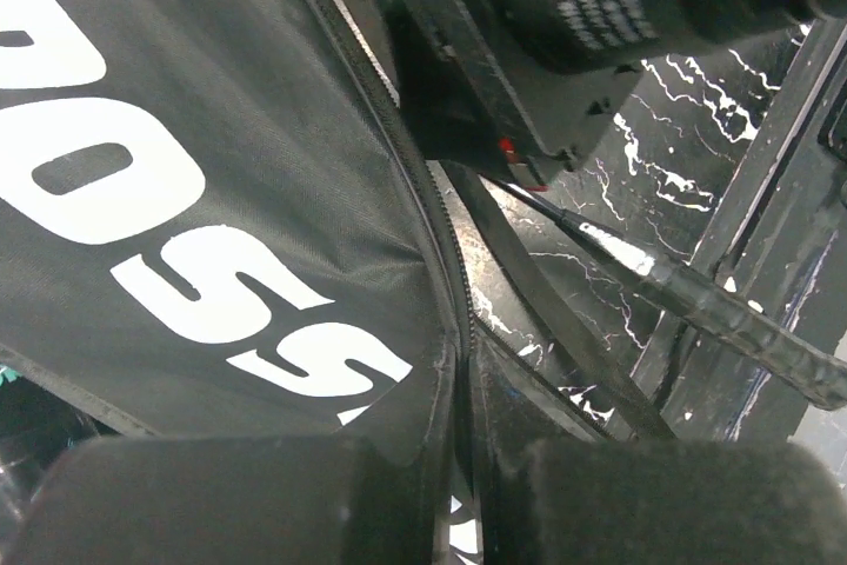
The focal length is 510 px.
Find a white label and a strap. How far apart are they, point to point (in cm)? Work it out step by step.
White label: pixel (37, 132), depth ≈ 20.8 cm
Strap: pixel (542, 300), depth ≈ 30.6 cm
Offset across the image ≈ 23.4 cm
Depth offset = 30.6 - 20.8 = 9.8 cm
Straight-line distance = √(offset across the image² + depth offset²) = √(23.4² + 9.8²) = 25.4 cm
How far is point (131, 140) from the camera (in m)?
0.222
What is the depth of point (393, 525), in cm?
5.0
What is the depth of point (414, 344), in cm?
28.2
